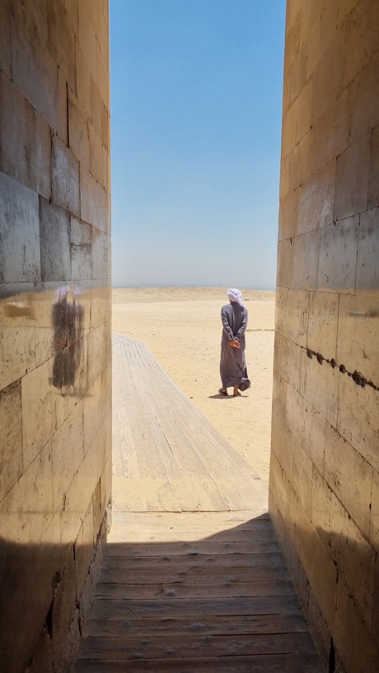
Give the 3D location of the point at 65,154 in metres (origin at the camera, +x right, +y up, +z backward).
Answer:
(-0.61, 0.89, -2.23)

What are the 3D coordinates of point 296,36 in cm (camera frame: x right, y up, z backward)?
(78, 220, -333)

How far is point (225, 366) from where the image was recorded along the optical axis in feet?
31.1

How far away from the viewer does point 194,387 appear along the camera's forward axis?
10.5 meters

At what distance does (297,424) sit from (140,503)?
6.67 ft

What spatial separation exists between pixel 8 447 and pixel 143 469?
384 centimetres

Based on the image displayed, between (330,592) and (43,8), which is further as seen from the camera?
(330,592)

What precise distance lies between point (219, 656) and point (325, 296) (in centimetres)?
214

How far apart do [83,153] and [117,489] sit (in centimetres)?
334

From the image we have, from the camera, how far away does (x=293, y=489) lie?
10.7ft

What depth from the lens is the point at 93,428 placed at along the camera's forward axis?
305 centimetres

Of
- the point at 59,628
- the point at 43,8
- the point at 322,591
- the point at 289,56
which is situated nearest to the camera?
the point at 43,8

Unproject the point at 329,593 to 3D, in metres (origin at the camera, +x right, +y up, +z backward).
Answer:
(0.74, -1.35, -2.39)

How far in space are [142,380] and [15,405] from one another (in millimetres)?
8192

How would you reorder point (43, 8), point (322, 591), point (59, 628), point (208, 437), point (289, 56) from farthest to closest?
point (208, 437), point (289, 56), point (322, 591), point (59, 628), point (43, 8)

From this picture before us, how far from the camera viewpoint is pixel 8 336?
1.46 meters

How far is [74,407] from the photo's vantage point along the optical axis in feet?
8.08

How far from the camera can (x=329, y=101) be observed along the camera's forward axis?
8.43ft

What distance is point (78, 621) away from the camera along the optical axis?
254 cm

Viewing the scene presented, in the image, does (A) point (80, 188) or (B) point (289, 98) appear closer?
(A) point (80, 188)

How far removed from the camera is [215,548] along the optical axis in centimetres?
368

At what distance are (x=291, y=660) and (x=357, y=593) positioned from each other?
0.91 m
